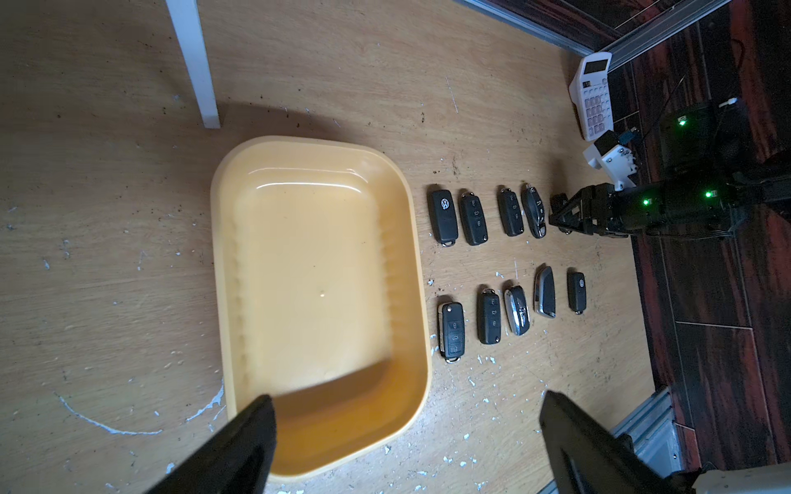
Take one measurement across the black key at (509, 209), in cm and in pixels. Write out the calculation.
True size ≈ 7.0 cm
Opposite edges: (505, 188), (515, 235)
Size in the image = sqrt((515 - 505)^2 + (235 - 188)^2) = 48 px
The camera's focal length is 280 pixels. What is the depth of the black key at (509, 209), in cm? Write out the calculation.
Depth = focal length * true size / size in the image = 280 * 7.0 / 48 = 40.8 cm
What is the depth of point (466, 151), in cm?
41.4
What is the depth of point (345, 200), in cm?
30.6
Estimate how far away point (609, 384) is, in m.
0.548
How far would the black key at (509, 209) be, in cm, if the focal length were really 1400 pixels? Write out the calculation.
Depth = focal length * true size / size in the image = 1400 * 7.0 / 48 = 204.2 cm
